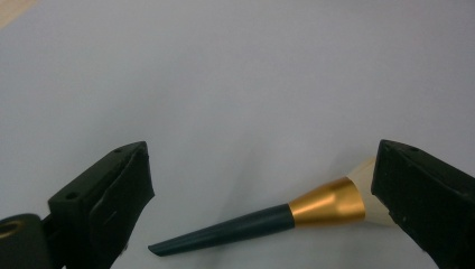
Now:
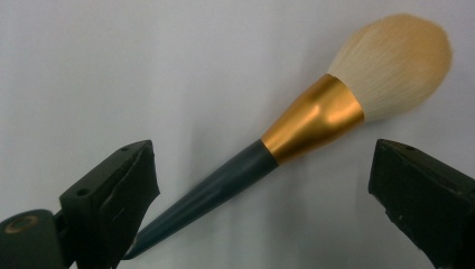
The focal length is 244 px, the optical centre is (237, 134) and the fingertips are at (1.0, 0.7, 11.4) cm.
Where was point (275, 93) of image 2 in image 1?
[306, 178]
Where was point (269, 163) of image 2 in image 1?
[287, 222]
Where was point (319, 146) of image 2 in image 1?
[328, 226]
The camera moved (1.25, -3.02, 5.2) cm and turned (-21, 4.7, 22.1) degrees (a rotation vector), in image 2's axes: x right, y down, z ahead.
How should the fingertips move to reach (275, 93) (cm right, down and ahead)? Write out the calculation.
In image 1: (306, 178)
Lens distortion: small
With the camera's turn undone = (306, 178) rotated by (21, -4.7, -22.1) degrees = (280, 64)
Disparity in y = 64 - 93 = -29 px
Pixels from centre = 64 - 134 = -70 px
Depth = (focal length * move down - pixels from centre * move ahead) / disparity = (244 * (-3.02) - (-70) * 5.2) / (-29) = (-736.88 - (-364)) / (-29) = -372.88 / (-29) = 12.9 cm
Right of the camera = (x - centre x) * depth / focal length = (275 - 237) * 12.9 / 244 = 2.0 cm
Down from the camera = (y - centre y) * depth / focal length = (93 - 134) * 12.9 / 244 = -2.2 cm
Offset = (right, down, depth) - fingertips = (2.0, -2.2, 12.9) - (1.0, 0.7, 11.4) = (1.0, -2.9, 1.5) cm
Between the fingers? no
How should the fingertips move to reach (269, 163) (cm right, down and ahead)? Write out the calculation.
In image 1: (287, 222)
Lens distortion: small
With the camera's turn undone = (287, 222) rotated by (21, -4.7, -22.1) degrees = (276, 111)
Disparity in y = 111 - 163 = -52 px
Pixels from centre = 111 - 134 = -23 px
Depth = (focal length * move down - pixels from centre * move ahead) / disparity = (244 * (-3.02) - (-23) * 5.2) / (-52) = (-736.88 - (-119.6)) / (-52) = -617.28 / (-52) = 11.9 cm
Right of the camera = (x - centre x) * depth / focal length = (269 - 237) * 11.9 / 244 = 1.6 cm
Down from the camera = (y - centre y) * depth / focal length = (163 - 134) * 11.9 / 244 = 1.4 cm
Offset = (right, down, depth) - fingertips = (1.6, 1.4, 11.9) - (1.0, 0.7, 11.4) = (0.6, 0.7, 0.5) cm
Between the fingers? yes
